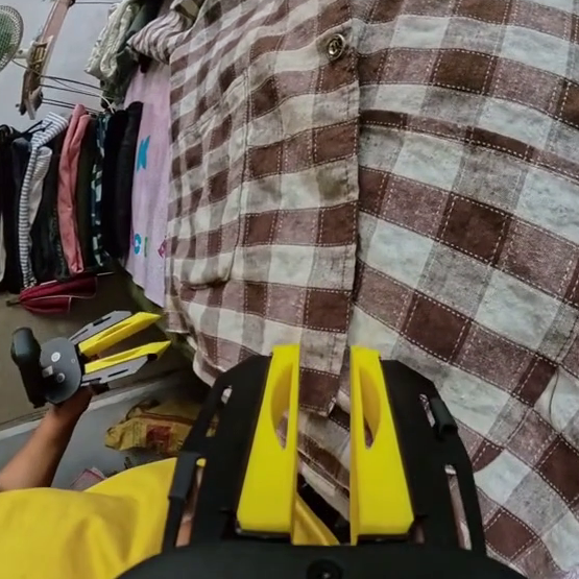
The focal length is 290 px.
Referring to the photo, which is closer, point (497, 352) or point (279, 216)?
point (497, 352)

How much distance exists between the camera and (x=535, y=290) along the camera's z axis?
0.359 ft

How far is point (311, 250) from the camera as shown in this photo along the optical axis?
20.8 centimetres

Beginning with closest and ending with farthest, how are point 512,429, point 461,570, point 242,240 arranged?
point 461,570 → point 512,429 → point 242,240

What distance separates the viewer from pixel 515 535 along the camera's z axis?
0.096 meters

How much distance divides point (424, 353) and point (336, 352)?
2.32 inches

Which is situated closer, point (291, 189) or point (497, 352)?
point (497, 352)

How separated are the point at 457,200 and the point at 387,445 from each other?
131 mm

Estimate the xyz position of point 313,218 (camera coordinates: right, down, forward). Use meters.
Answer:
(0.017, -0.051, 0.207)

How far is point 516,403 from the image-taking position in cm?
11.4

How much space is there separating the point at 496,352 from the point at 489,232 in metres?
0.062

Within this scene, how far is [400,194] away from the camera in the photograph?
0.530 ft

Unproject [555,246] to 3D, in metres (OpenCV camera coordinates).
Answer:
(0.123, -0.027, 0.102)

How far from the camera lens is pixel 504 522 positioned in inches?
4.12

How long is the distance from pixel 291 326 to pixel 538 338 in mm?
161

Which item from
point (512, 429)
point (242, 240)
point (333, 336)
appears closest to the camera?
point (512, 429)

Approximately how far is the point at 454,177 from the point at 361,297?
91 mm

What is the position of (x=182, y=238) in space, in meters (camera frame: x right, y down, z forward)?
(-0.144, -0.071, 0.380)

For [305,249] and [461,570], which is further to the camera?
[305,249]

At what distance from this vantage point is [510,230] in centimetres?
11.8

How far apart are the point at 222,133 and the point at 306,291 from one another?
0.209m

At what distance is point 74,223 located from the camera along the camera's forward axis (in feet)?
1.838

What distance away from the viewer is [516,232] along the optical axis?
11.6cm
